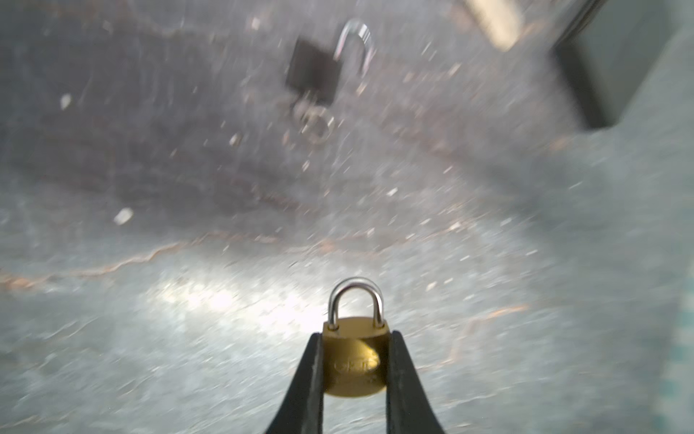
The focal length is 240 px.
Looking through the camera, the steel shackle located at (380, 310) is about 89 mm away.
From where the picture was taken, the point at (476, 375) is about 248 mm away.
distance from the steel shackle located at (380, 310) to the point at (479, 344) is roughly 219 mm
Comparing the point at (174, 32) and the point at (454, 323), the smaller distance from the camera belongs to the point at (174, 32).
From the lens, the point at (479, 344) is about 246 mm away.
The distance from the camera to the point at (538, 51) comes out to 240 mm.
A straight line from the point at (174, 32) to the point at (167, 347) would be 176 mm long.
